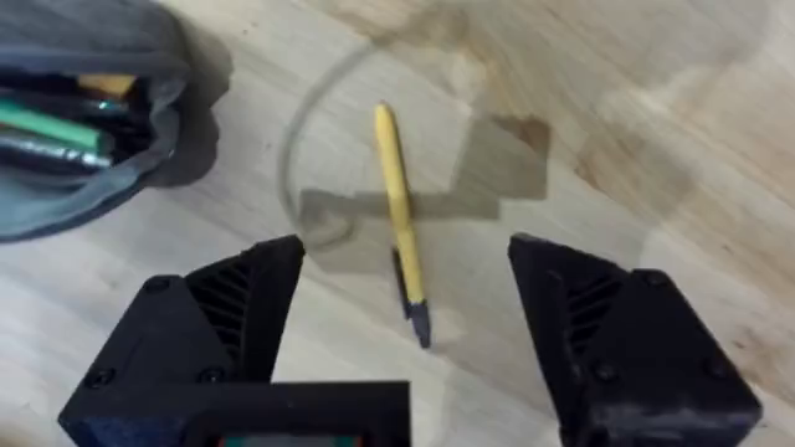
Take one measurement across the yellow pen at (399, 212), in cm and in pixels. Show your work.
True size ≈ 14.6 cm
Edges: (381, 103), (422, 346)
Apparent size = √((422 − 381)² + (346 − 103)²) = 246 px
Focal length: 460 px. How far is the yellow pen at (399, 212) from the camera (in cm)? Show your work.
Distance = focal length × true size ÷ apparent size = 460 × 14.6 ÷ 246 = 27.3 cm
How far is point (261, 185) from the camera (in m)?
0.259
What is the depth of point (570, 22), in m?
0.215
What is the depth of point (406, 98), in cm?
23.5
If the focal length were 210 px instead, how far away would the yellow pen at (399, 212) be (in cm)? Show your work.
Distance = focal length × true size ÷ apparent size = 210 × 14.6 ÷ 246 = 12.5 cm
